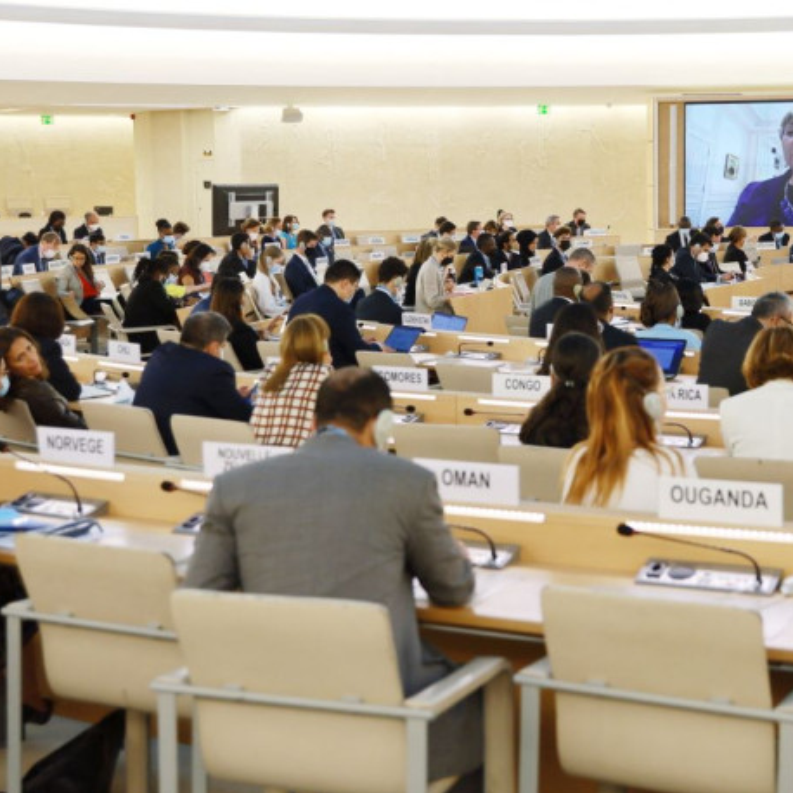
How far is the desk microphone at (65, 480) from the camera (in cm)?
485.9
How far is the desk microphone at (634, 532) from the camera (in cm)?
392.0
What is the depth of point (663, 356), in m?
7.824
